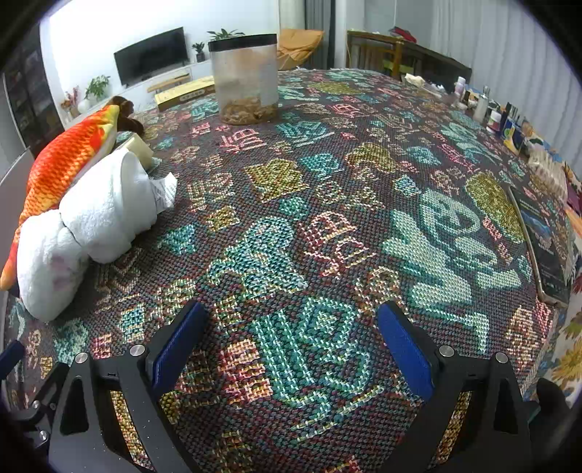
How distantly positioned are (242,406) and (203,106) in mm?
413

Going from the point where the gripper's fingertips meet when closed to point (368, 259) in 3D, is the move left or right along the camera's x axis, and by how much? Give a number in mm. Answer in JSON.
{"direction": "right", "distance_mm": 49}

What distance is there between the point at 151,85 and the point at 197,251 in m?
2.845

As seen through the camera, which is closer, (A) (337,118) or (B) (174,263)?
(B) (174,263)

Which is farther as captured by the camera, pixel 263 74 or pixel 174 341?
pixel 263 74

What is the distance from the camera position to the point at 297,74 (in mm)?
456

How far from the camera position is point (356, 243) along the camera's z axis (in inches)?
5.58

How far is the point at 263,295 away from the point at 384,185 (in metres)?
0.134

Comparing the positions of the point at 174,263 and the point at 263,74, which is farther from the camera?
the point at 263,74

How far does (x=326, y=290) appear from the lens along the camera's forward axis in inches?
4.86

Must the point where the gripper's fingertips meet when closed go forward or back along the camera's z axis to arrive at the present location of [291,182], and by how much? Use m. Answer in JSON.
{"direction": "forward", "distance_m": 0.051}

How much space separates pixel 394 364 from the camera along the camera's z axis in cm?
9.4

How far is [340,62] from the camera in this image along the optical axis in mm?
1837

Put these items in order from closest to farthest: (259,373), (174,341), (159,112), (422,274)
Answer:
(174,341)
(259,373)
(422,274)
(159,112)

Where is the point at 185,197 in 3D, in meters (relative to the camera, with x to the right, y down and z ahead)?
(-0.087, -0.037, 0.175)

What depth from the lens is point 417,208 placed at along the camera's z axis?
0.159m

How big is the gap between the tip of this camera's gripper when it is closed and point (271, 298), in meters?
0.014

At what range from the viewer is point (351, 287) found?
0.123 metres

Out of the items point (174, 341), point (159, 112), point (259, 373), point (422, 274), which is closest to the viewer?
point (174, 341)

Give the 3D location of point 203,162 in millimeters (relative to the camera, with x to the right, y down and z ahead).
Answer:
(-85, -79, 206)

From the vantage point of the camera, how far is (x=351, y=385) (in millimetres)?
89

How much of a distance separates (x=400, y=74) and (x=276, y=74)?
2.053m

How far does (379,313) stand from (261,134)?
219mm

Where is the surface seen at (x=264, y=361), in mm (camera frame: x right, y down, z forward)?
(-12, 60, 100)

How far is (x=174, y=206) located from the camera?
0.169m

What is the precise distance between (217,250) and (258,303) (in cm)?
4.7

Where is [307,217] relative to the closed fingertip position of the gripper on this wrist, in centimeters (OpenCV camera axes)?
(1.3, -5.3, 2.8)
